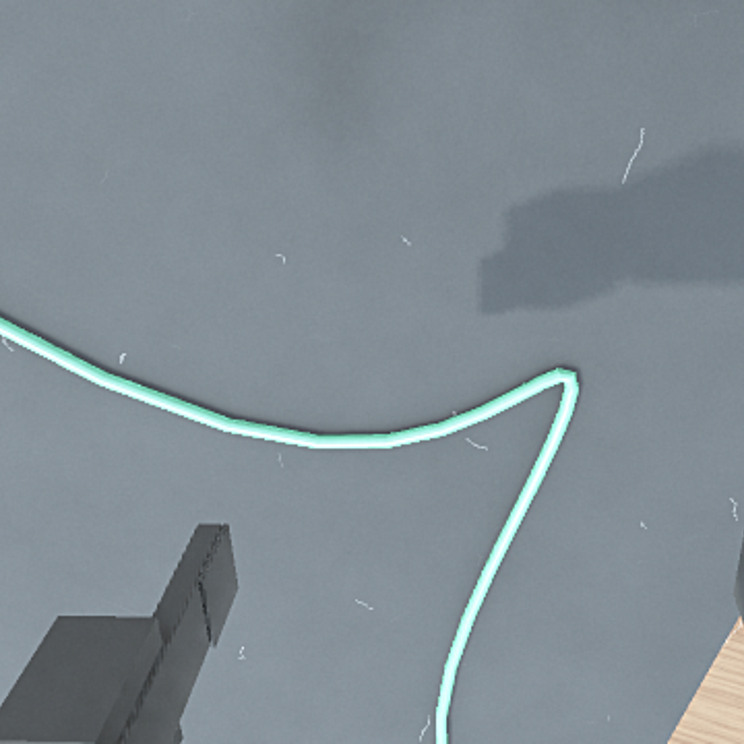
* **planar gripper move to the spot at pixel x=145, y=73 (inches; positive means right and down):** [-3, -3]
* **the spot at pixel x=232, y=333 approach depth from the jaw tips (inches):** 3
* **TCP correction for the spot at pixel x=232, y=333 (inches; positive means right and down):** [-3, 0]
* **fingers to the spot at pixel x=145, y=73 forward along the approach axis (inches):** 3
